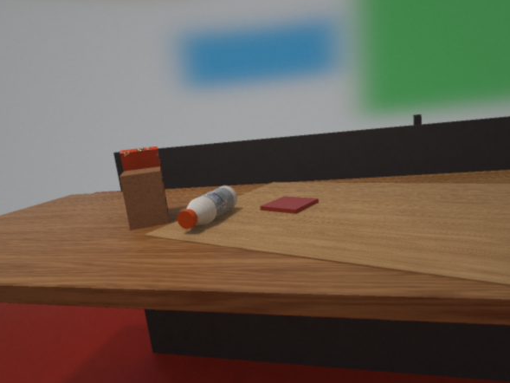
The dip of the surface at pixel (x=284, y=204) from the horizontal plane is 2 deg.
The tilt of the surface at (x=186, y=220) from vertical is 0 deg.
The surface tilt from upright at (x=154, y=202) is 0 deg.
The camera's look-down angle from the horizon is 11 deg.
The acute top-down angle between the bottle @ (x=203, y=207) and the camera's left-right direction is 69 deg.
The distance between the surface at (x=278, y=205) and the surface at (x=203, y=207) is 0.144 m.
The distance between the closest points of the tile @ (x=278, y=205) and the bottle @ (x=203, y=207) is 0.051 m.
